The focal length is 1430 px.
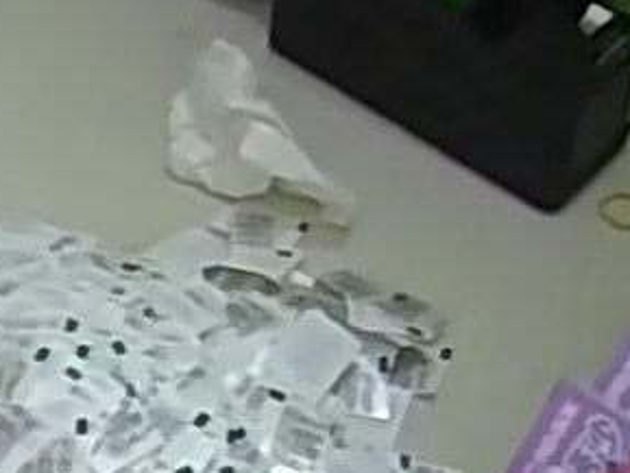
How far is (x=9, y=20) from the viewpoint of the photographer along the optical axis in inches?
24.85

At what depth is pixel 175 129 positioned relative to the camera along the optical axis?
0.58 metres

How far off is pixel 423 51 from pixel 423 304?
0.12 meters

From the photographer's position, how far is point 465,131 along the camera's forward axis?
58.5 centimetres

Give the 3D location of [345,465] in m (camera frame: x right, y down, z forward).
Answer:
(0.010, 0.076, 0.476)

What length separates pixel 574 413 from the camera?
441mm

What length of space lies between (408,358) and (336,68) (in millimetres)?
153

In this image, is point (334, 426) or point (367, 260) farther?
point (367, 260)

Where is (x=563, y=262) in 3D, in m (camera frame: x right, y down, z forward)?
(0.096, 0.010, 0.557)

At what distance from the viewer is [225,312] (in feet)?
1.64

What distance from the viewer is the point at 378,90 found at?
1.978 feet

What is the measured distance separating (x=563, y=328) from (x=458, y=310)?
0.127ft

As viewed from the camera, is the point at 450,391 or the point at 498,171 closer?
the point at 450,391

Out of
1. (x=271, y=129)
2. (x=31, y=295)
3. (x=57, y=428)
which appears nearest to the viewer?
(x=57, y=428)

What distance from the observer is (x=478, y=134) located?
0.58 metres

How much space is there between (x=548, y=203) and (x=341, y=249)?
0.09 metres

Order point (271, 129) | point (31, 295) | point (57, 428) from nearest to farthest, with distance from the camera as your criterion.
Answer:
point (57, 428) < point (31, 295) < point (271, 129)

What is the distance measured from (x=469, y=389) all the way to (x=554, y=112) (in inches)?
4.72

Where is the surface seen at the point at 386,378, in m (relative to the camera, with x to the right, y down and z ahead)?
(0.025, 0.050, 0.505)

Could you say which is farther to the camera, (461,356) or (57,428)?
(461,356)

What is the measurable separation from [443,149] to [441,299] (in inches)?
3.28

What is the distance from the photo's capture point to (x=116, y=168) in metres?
0.57

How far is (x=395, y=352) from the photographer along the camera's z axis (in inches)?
19.98
